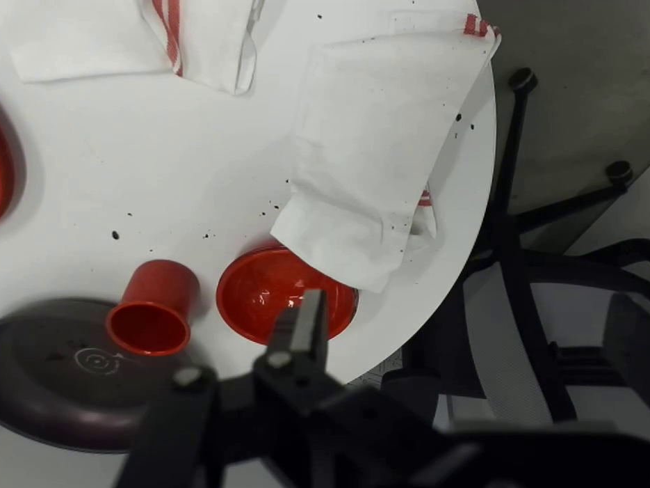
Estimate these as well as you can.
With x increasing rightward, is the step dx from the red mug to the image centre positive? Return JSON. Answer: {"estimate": "yes"}
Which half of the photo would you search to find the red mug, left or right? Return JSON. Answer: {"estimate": "left"}
